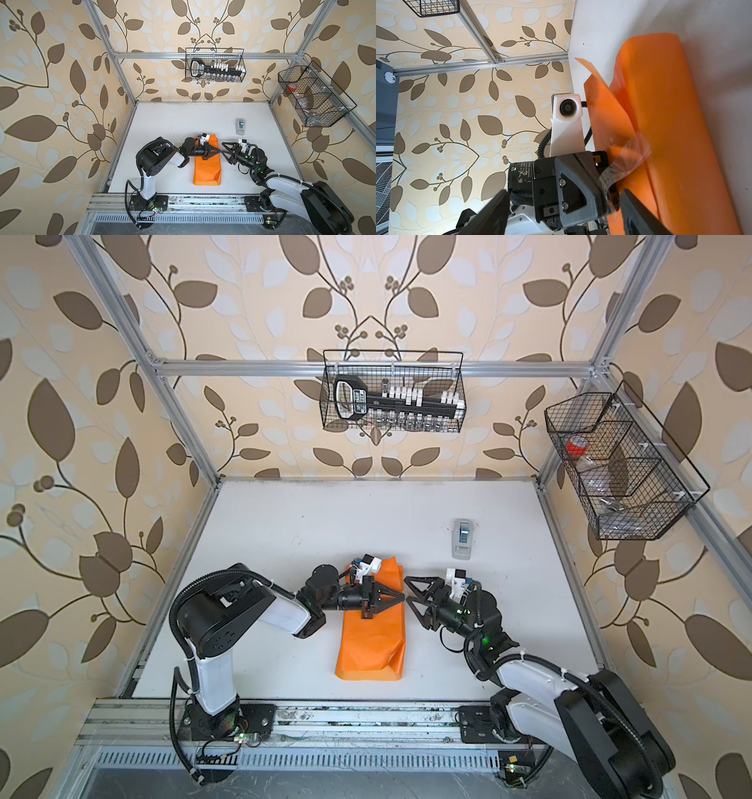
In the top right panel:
[INFO] nearest pick (the surface at (471, 64), the surface at (559, 211)): the surface at (559, 211)
[INFO] camera depth of the surface at (541, 121): 81.6 centimetres
[INFO] the surface at (541, 121) → the surface at (614, 32) length: 61.1 centimetres
[INFO] proximity winner the surface at (478, 231) vs the surface at (435, 190): the surface at (478, 231)
